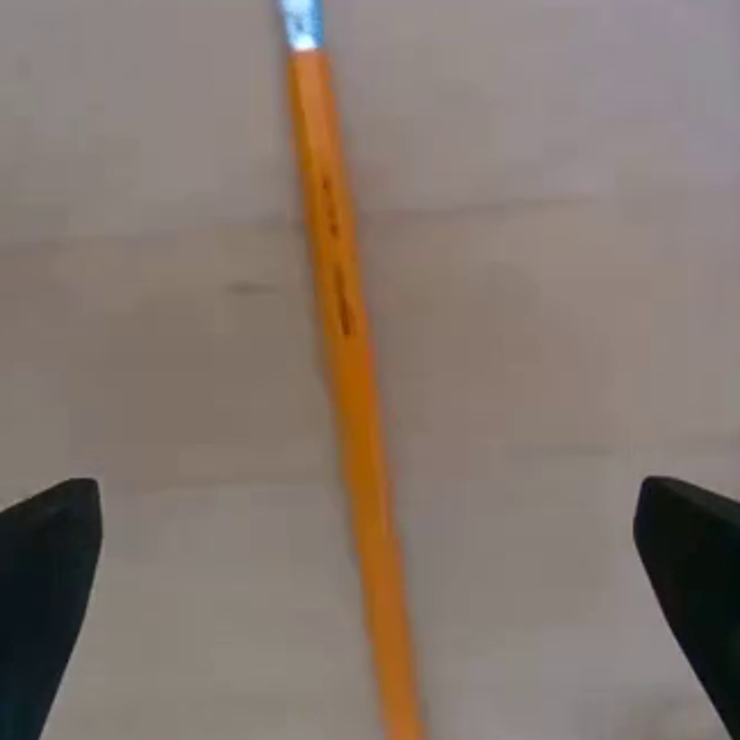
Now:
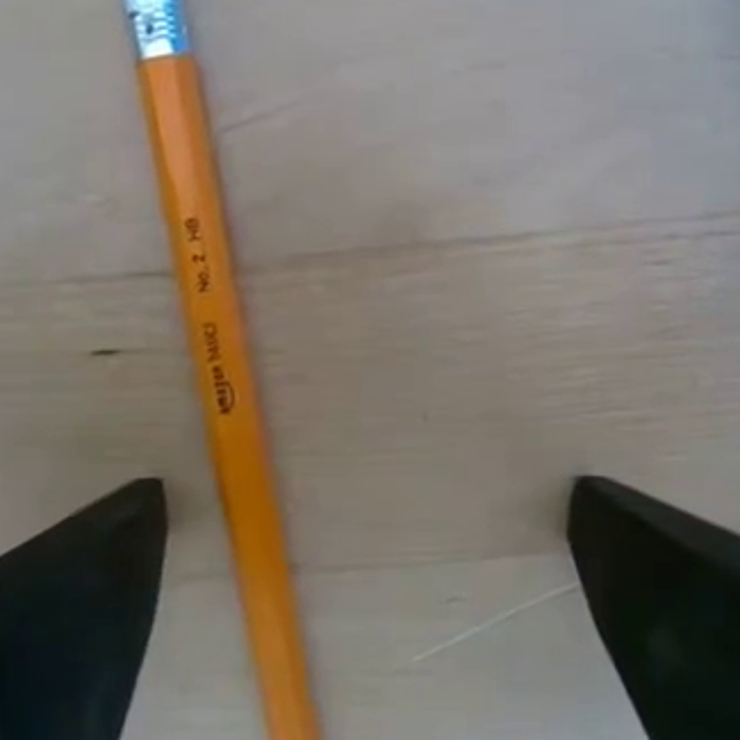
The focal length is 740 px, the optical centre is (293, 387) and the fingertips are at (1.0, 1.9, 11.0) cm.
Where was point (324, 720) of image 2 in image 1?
[411, 596]
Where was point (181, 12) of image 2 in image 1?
[318, 13]
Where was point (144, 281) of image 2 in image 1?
[280, 230]
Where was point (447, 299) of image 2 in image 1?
[518, 248]
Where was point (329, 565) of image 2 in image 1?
[419, 466]
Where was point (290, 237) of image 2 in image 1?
[399, 196]
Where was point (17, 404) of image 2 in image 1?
[169, 329]
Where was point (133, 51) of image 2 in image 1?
[282, 44]
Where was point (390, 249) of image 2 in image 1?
[480, 207]
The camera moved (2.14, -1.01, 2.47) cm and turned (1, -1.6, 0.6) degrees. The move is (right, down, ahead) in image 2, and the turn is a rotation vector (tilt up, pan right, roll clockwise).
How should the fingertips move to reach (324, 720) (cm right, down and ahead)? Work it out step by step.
In image 1: (411, 596)
Lens distortion: small
Without the rotation = (411, 596) rotated by (-1, 1.6, -0.6) degrees = (435, 610)
Shift in x = 435 - 324 = 111 px
Pixels from centre = 435 - 293 = 142 px
Depth = (focal length × move right - pixels from centre × move ahead) / shift = (740 × 2.14 - 142 × 2.47) / 111 = (1583.6 - 350.74) / 111 = 1232.86 / 111 = 11.1 cm
Right of the camera = (x - centre x) × depth / focal length = (324 - 293) × 11.1 / 740 = 0.5 cm
Down from the camera = (y - centre y) × depth / focal length = (720 - 387) × 11.1 / 740 = 5.0 cm
From the fingertips = (right, down, depth) - fingertips = (0.5, 5.0, 11.1) - (1.0, 1.9, 11.0) = (-0.5, 3.1, 0.1) cm
Is that point where the fingertips would close? no
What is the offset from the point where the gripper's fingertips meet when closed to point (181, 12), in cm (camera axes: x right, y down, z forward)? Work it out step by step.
In image 1: (318, 13)
Lens distortion: small
Without the rotation = (318, 13) rotated by (-1, 1.6, -0.6) degrees = (335, 28)
Shift in x = 335 - 181 = 154 px
Pixels from centre = 335 - 293 = 42 px
Depth = (focal length × move right - pixels from centre × move ahead) / shift = (740 × 2.14 - 42 × 2.47) / 154 = (1583.6 - 103.74) / 154 = 1479.86 / 154 = 9.6 cm
Right of the camera = (x - centre x) × depth / focal length = (181 - 293) × 9.6 / 740 = -1.5 cm
Down from the camera = (y - centre y) × depth / focal length = (12 - 387) × 9.6 / 740 = -4.9 cm
From the fingertips = (right, down, depth) - fingertips = (-1.5, -4.9, 9.6) - (1.0, 1.9, 11.0) = (-2.5, -6.8, -1.4) cm
Is that point where the fingertips would close? no
